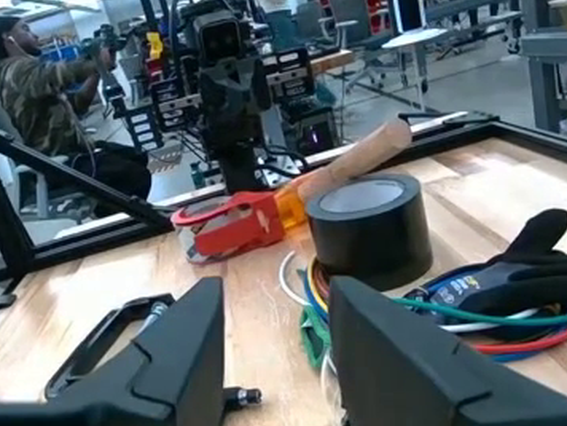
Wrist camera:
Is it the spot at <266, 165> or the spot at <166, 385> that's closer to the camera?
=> Looking at the spot at <266, 165> and the spot at <166, 385>, the camera sits closer to the spot at <166, 385>.
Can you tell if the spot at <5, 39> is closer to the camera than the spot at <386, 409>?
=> Nope.
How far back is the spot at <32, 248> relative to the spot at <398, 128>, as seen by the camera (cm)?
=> From the camera, the spot at <32, 248> is more distant than the spot at <398, 128> by 30.0 centimetres.
